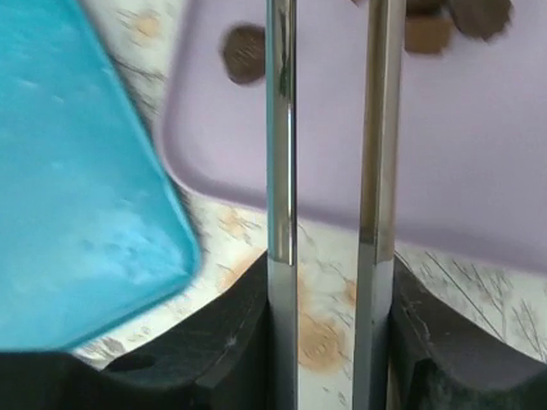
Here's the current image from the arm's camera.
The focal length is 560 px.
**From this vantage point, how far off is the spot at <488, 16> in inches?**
10

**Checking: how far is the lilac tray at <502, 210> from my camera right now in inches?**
11

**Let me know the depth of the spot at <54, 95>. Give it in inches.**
12

